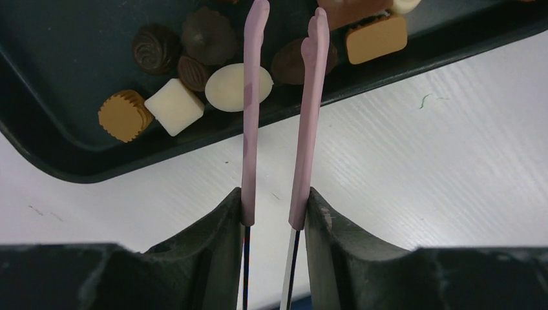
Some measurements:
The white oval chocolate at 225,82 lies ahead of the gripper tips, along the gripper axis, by 55mm.
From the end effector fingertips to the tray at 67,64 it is 156mm.
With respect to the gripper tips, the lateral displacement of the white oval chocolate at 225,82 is 28mm to the left.
